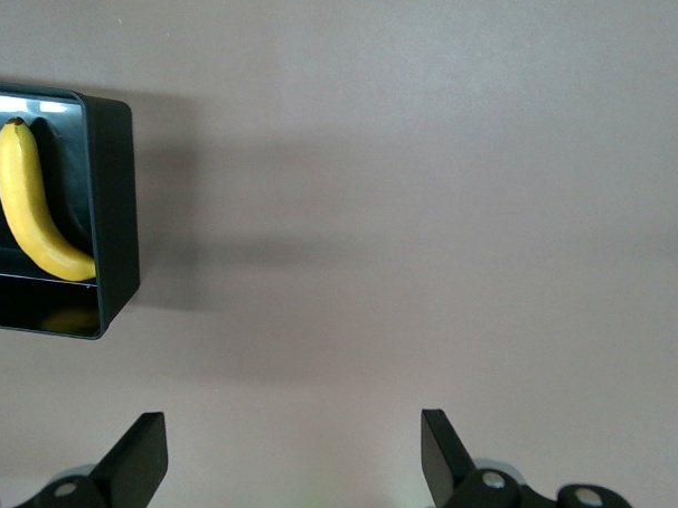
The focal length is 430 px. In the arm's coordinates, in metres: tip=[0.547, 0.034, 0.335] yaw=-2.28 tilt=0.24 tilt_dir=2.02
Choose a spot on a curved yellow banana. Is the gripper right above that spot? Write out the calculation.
Curved yellow banana: at (20, 184)
Where the gripper would land: (338, 214)
Gap right in the picture ≈ -0.336 m
Gap up in the picture ≈ 0.042 m
Picture right, in the arm's axes = (cos(yaw), sin(yaw)) = (cos(-2.28), sin(-2.28)) = (-0.651, -0.759)
Picture up, in the arm's axes = (-sin(yaw), cos(yaw)) = (0.759, -0.651)
Move = gap right × picture right + gap up × picture up = -0.336 × (-0.651, -0.759) + 0.042 × (0.759, -0.651) = (0.251, 0.228) m
Goal = tip + move = (0.547, 0.034) + (0.251, 0.228) = (0.798, 0.262) m
Length of the move = √(0.251² + 0.228²) = 0.339 m
Lined up (within 0.02 m)? 0.339 ≥ 0.02, so no
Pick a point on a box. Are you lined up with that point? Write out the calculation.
Box: at (94, 167)
Where the gripper would land: (338, 214)
Gap right in the picture ≈ -0.217 m
Gap up in the picture ≈ 0.065 m
Picture right, in the arm's axes = (cos(yaw), sin(yaw)) = (cos(-2.28), sin(-2.28)) = (-0.651, -0.759)
Picture up, in the arm's axes = (-sin(yaw), cos(yaw)) = (0.759, -0.651)
Move = gap right × picture right + gap up × picture up = -0.217 × (-0.651, -0.759) + 0.065 × (0.759, -0.651) = (0.191, 0.122) m
Goal = tip + move = (0.547, 0.034) + (0.191, 0.122) = (0.738, 0.156) m
Length of the move = √(0.191² + 0.122²) = 0.227 m
Lined up (within 0.02 m)? 0.227 ≥ 0.02, so no
